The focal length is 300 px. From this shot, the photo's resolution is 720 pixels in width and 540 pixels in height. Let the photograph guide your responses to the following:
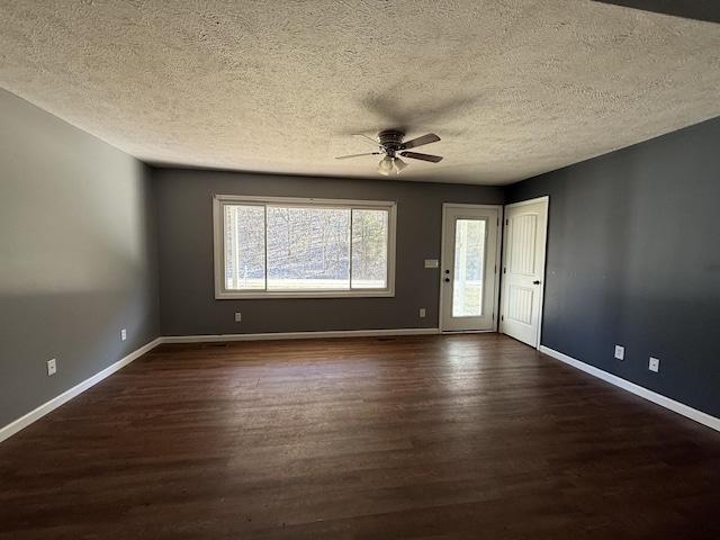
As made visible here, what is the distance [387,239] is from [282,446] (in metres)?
3.29

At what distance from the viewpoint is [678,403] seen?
102 inches

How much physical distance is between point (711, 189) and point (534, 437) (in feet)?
7.97

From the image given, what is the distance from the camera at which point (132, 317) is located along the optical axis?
11.8ft

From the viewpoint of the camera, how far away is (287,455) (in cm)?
198

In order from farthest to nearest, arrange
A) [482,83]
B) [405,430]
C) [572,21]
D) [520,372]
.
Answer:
[520,372], [405,430], [482,83], [572,21]

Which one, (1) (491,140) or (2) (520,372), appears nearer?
(1) (491,140)

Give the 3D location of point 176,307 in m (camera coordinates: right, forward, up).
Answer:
(-2.58, 4.24, -0.53)

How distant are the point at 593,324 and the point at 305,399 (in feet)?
10.7

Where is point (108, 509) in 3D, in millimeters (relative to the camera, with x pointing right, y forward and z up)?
(-1295, 1555, -1231)

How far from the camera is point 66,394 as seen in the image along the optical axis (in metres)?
2.61

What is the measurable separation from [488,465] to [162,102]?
132 inches

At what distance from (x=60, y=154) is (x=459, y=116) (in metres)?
3.32

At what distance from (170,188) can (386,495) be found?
4.36 m

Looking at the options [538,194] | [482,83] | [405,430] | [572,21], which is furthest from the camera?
[538,194]

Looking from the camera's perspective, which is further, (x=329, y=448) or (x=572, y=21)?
(x=329, y=448)

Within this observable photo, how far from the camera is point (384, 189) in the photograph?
4.64 meters

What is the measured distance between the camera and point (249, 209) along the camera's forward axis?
4336 millimetres

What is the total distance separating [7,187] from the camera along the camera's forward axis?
82.7 inches

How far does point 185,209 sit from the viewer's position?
4.16 meters

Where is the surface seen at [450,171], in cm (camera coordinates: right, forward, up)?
(122, 408, 133)

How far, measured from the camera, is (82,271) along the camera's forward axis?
2.81m

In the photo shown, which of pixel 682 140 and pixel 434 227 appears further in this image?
pixel 434 227
